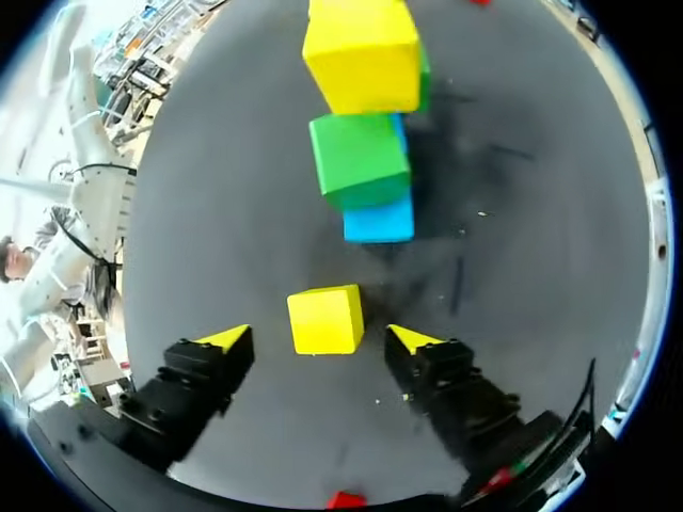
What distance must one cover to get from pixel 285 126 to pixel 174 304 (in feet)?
0.620

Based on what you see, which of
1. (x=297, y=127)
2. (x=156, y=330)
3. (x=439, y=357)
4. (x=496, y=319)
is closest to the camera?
(x=439, y=357)

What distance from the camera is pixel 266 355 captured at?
0.467 ft

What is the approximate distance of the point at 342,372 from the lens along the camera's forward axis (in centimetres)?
12.5

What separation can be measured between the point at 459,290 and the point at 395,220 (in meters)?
0.058

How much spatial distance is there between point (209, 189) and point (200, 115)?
105 mm

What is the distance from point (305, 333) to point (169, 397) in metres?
0.069

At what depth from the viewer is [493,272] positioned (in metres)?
0.101

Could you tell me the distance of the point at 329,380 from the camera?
0.127 m

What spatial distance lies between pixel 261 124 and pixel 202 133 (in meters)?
0.080

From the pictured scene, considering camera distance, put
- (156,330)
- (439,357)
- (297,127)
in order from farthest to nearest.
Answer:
(156,330)
(297,127)
(439,357)

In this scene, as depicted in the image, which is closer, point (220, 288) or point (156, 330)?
point (220, 288)

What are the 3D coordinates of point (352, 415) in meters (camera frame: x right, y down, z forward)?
(0.017, 0.112, 0.120)

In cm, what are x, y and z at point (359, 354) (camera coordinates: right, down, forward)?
(1.9, 6.3, 12.3)

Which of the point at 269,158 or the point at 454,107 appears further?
the point at 269,158

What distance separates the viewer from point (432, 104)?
11.4 centimetres

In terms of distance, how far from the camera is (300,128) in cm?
14.3

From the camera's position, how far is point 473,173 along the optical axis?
0.106 metres

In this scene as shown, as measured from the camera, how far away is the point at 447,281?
4.31 inches

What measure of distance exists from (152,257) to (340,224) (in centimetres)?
21.5

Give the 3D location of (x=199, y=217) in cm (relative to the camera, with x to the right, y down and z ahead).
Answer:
(-11.0, -2.7, 17.0)

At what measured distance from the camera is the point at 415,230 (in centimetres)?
11.7

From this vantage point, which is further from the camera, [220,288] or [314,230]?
[220,288]
